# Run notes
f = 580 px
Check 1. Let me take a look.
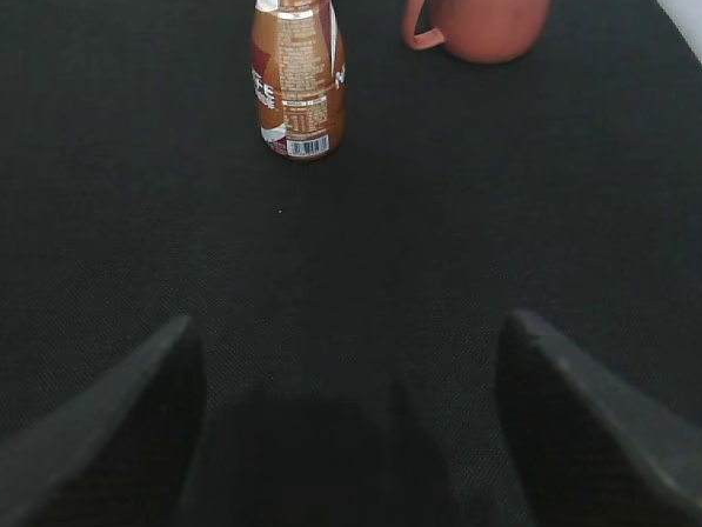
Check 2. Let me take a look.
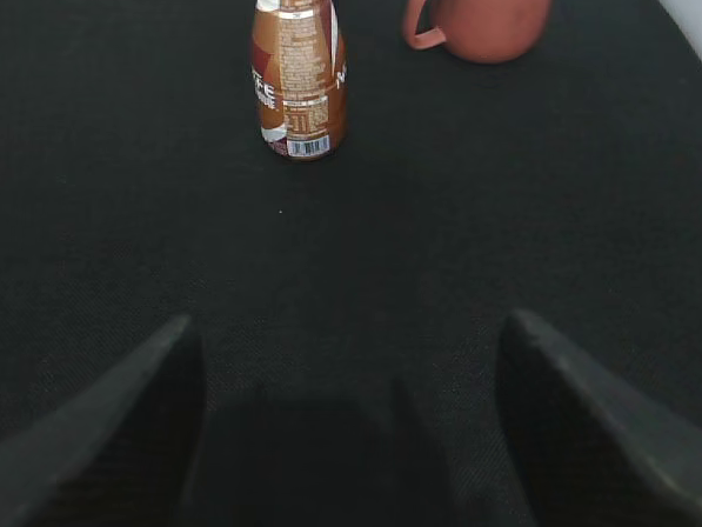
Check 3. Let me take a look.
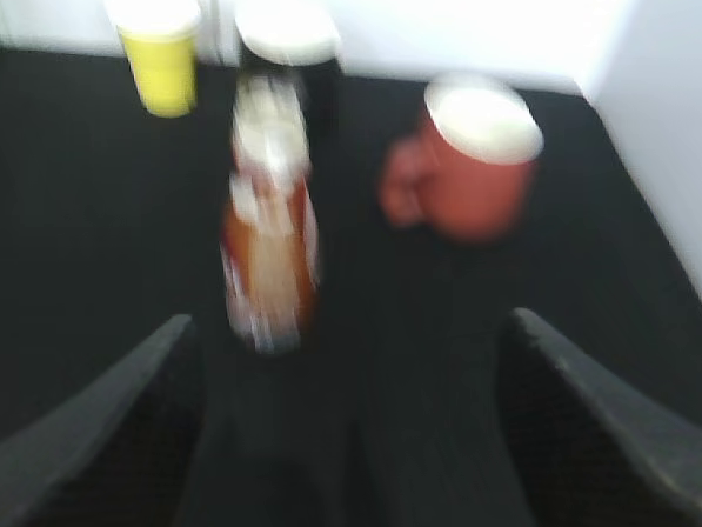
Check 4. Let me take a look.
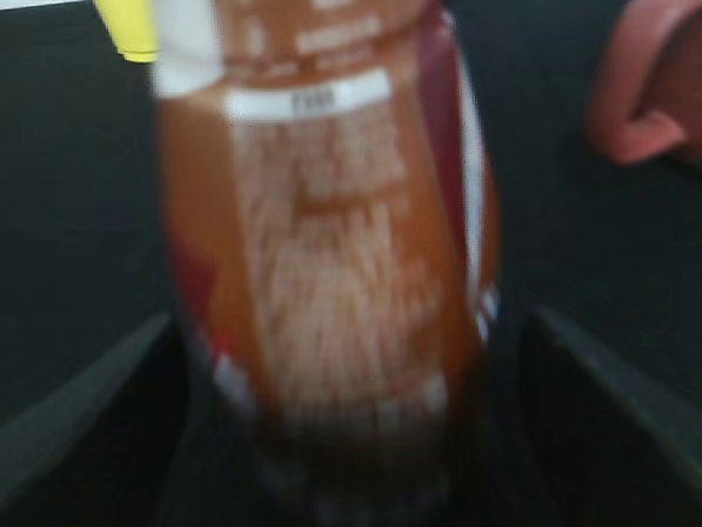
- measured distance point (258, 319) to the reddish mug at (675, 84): 6 inches.
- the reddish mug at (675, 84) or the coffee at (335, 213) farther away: The reddish mug.
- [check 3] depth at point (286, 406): 13 inches.
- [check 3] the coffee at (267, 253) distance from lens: 12 inches.
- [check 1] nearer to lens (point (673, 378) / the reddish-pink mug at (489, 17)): Point (673, 378).
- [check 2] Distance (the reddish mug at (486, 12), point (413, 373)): 10 inches.
